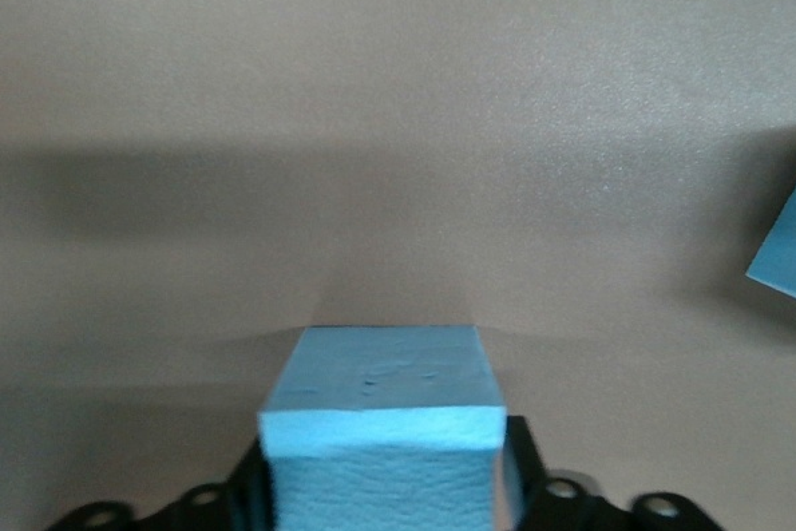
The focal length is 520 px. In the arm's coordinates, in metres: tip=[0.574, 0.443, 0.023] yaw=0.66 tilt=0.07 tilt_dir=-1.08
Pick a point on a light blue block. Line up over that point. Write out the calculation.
Light blue block: pixel (381, 420)
Where the gripper would land: (397, 438)
Error right in the image ≈ 0.000 m
Error up in the image ≈ 0.026 m
Image right, in the arm's axes = (cos(yaw), sin(yaw)) = (cos(0.66), sin(0.66)) = (0.790, 0.613)
Image up, in the arm's axes = (-sin(yaw), cos(yaw)) = (-0.613, 0.790)
Move = error right * image right + error up * image up = 0.000 * (0.790, 0.613) + 0.026 * (-0.613, 0.790) = (-0.016, 0.021) m
Target = tip + move = (0.574, 0.443) + (-0.016, 0.021) = (0.558, 0.464) m
Distance to move = sqrt((-0.016)^2 + 0.021^2) = 0.026 m
Lined up before moving (within 0.02 m)? 0.026 >= 0.02, so no
